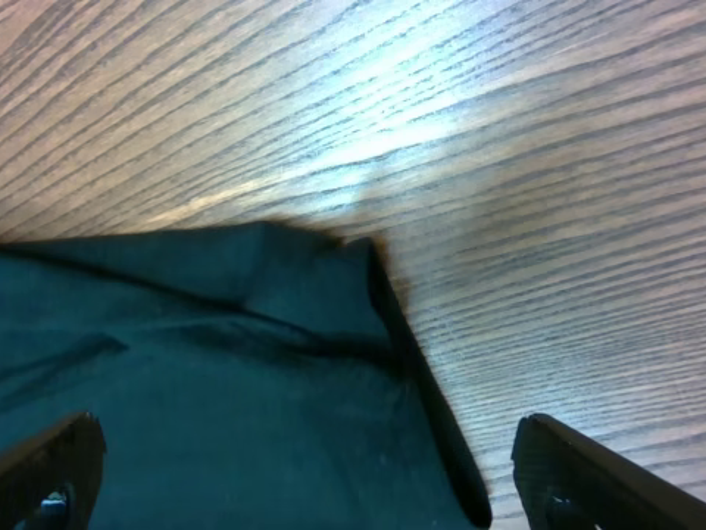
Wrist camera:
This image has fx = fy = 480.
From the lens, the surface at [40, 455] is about 0.069 m away.
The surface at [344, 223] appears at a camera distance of 0.222 m.
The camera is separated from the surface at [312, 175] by 0.219 m.
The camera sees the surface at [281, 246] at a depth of 0.225 m.
